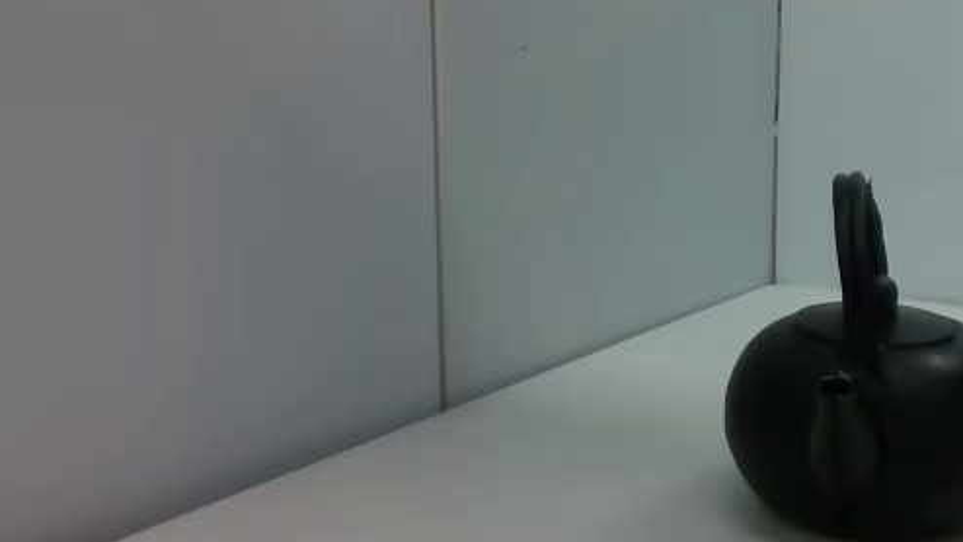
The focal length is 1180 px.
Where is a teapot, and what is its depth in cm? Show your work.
Pixel: (878, 427)
Opposite edges: (744, 476), (947, 318)
Size in the image = sqrt((947 - 744)**2 + (476 - 318)**2) = 257 px
Real size ~ 11.2 cm
Depth = focal length * real size / size in the image = 1180 * 11.2 / 257 = 51.4 cm
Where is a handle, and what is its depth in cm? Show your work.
Pixel: (858, 252)
Opposite edges: (856, 172), (875, 352)
Size in the image = sqrt((875 - 856)**2 + (352 - 172)**2) = 181 px
Real size ~ 7.8 cm
Depth = focal length * real size / size in the image = 1180 * 7.8 / 181 = 50.9 cm
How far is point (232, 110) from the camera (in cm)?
56.5
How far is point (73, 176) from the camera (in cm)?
50.7
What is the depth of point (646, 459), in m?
0.621
